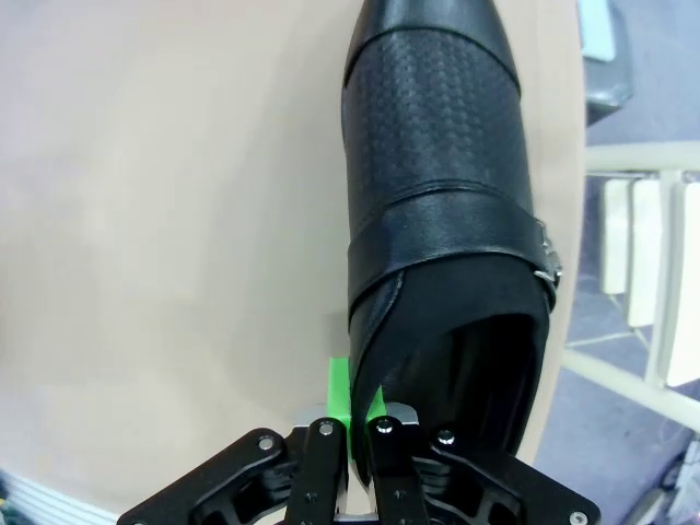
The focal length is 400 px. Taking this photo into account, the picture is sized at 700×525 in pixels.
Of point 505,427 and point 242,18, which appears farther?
point 242,18

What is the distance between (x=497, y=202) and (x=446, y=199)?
1.6 centimetres

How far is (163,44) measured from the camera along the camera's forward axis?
0.618 feet

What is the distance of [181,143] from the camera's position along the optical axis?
20.2 centimetres

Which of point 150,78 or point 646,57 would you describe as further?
point 646,57

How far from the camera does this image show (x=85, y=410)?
0.827 feet

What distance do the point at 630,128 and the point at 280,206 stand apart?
125.5 cm

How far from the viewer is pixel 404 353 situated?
0.352 feet

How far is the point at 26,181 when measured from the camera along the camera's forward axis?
21.2 centimetres

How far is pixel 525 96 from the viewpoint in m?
0.19

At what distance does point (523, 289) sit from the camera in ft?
0.34

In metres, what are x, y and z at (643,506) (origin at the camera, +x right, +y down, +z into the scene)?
(1.376, 1.100, 1.240)

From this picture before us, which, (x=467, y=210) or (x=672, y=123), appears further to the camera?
(x=672, y=123)

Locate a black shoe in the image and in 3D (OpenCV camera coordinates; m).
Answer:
[443,219], at (0.027, -0.015, 0.110)

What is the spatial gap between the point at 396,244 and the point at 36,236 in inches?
10.27

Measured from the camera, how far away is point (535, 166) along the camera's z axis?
19.6 cm

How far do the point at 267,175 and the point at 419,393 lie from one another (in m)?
0.13

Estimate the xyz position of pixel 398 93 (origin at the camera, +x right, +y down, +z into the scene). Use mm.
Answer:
(17, -61, 126)
